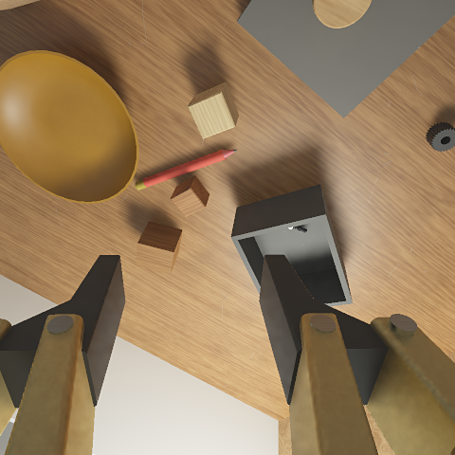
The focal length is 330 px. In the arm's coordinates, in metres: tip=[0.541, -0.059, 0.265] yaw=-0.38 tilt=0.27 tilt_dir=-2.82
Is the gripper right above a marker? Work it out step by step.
Marker: pixel (184, 169)
Spot straight below the gripper: (258, 53)
Error right in the picture ≈ -0.077 m
Error up in the picture ≈ -0.134 m
Picture right, in the arm's axes = (cos(yaw), sin(yaw)) = (cos(-0.38), sin(-0.38)) = (0.929, -0.371)
Picture up, in the arm's axes = (-sin(yaw), cos(yaw)) = (0.371, 0.929)
Move = error right * picture right + error up * picture up = -0.077 * (0.929, -0.371) + (-0.134) * (0.371, 0.929) = (-0.121, -0.096) m
Goal = tip + move = (0.541, -0.059) + (-0.121, -0.096) = (0.420, -0.155) m
Length of the move = sqrt((-0.121)^2 + (-0.096)^2) = 0.154 m
Lined up (within 0.02 m)? 0.154 >= 0.02, so no
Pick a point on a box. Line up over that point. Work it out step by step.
Box: pixel (348, 49)
Spot straight below the gripper: (258, 53)
Error right in the picture ≈ 0.082 m
Error up in the picture ≈ 0.011 m
Picture right, in the arm's axes = (cos(yaw), sin(yaw)) = (cos(-0.38), sin(-0.38)) = (0.929, -0.371)
Picture up, in the arm's axes = (-sin(yaw), cos(yaw)) = (0.371, 0.929)
Move = error right * picture right + error up * picture up = 0.082 * (0.929, -0.371) + 0.011 * (0.371, 0.929) = (0.080, -0.020) m
Goal = tip + move = (0.541, -0.059) + (0.080, -0.020) = (0.621, -0.079) m
Length of the move = sqrt(0.080^2 + (-0.020)^2) = 0.082 m
Already lined up (within 0.02 m)? 0.082 >= 0.02, so no
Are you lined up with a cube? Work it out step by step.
Cube: pixel (213, 110)
Spot straight below the gripper: (258, 53)
Error right in the picture ≈ -0.038 m
Error up in the picture ≈ -0.048 m
Picture right, in the arm's axes = (cos(yaw), sin(yaw)) = (cos(-0.38), sin(-0.38)) = (0.929, -0.371)
Picture up, in the arm's axes = (-sin(yaw), cos(yaw)) = (0.371, 0.929)
Move = error right * picture right + error up * picture up = -0.038 * (0.929, -0.371) + (-0.048) * (0.371, 0.929) = (-0.053, -0.030) m
Goal = tip + move = (0.541, -0.059) + (-0.053, -0.030) = (0.488, -0.089) m
Length of the move = sqrt((-0.053)^2 + (-0.030)^2) = 0.061 m
Lined up (within 0.02 m)? 0.061 >= 0.02, so no
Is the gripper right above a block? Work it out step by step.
Block: pixel (190, 196)
Spot straight below the gripper: (258, 53)
Error right in the picture ≈ -0.065 m
Error up in the picture ≈ -0.161 m
Picture right, in the arm's axes = (cos(yaw), sin(yaw)) = (cos(-0.38), sin(-0.38)) = (0.929, -0.371)
Picture up, in the arm's axes = (-sin(yaw), cos(yaw)) = (0.371, 0.929)
Move = error right * picture right + error up * picture up = -0.065 * (0.929, -0.371) + (-0.161) * (0.371, 0.929) = (-0.120, -0.125) m
Goal = tip + move = (0.541, -0.059) + (-0.120, -0.125) = (0.421, -0.184) m
Length of the move = sqrt((-0.120)^2 + (-0.125)^2) = 0.173 m
Lined up (within 0.02 m)? 0.173 >= 0.02, so no
